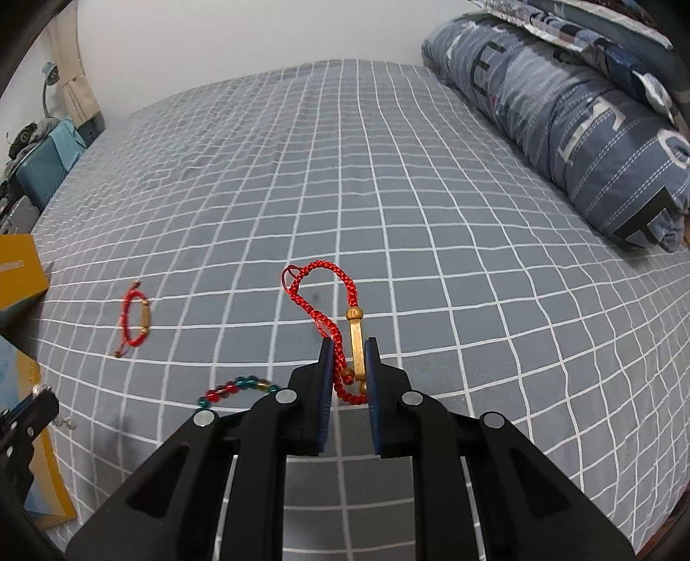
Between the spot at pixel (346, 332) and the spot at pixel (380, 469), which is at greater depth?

The spot at pixel (346, 332) sits farther back.

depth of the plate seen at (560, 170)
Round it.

No plate in view, so I can't say.

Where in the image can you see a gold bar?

(356, 350)

